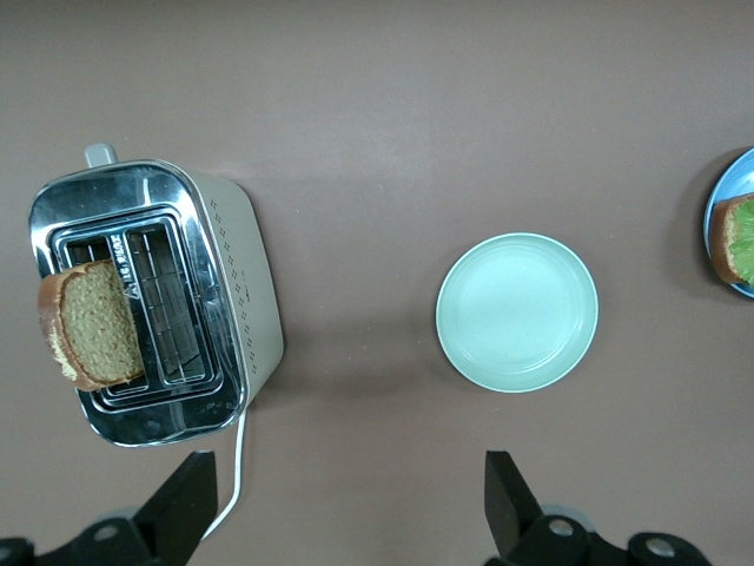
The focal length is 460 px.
Which way, left or right, should the toaster be dragged across the image to reach the blue plate at (516, 301)?
Right.

Along the horizontal axis, is the end effector left of the bread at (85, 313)?
No.

To get the blue plate at (516, 301) over to the bread, would it have to move closer to the camera or farther from the camera?
Closer.

gripper needs to back off from the toaster — up or down in the frame?
Down.

Hey, if I nudge the gripper 12 centimeters forward, are the fingertips going to end up short of the toaster?
Yes.

